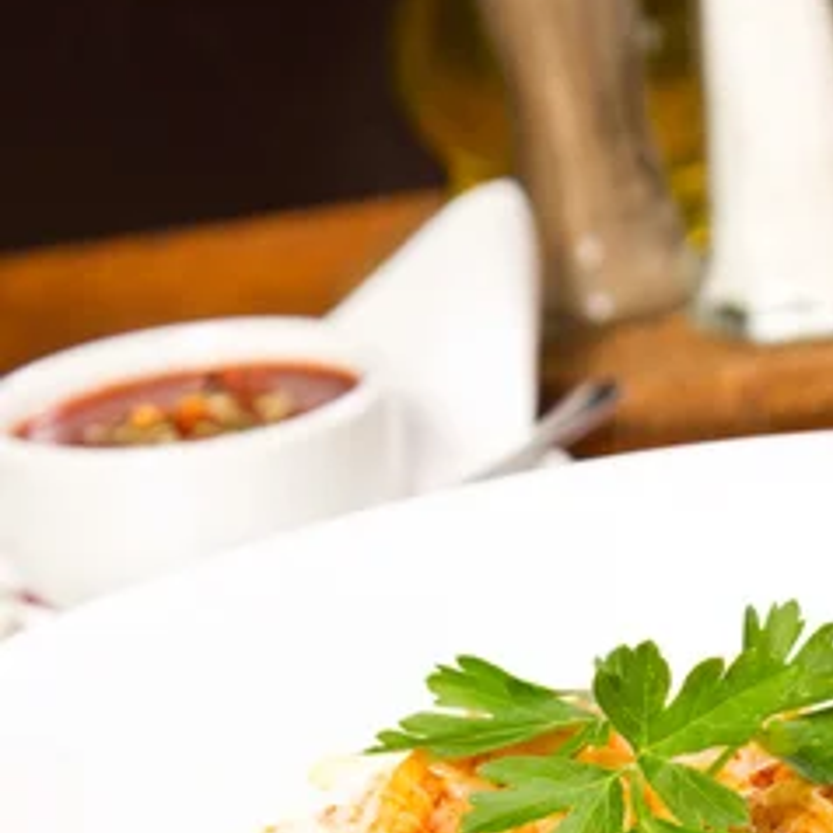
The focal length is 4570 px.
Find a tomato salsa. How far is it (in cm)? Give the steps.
Pixel: (190, 404)
Endpoints: (15, 432), (355, 379)
Span in the image = √((355 − 15)² + (432 − 379)²) = 344 px
Physical span ≈ 6.9 cm
Distance = focal length × physical span ÷ span in the image = 4570 × 6.9 ÷ 344 = 91.7 cm
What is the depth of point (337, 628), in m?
0.73
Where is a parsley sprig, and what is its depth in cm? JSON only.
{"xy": [656, 785], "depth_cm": 64.3}
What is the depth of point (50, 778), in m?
0.70
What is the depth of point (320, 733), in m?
0.73
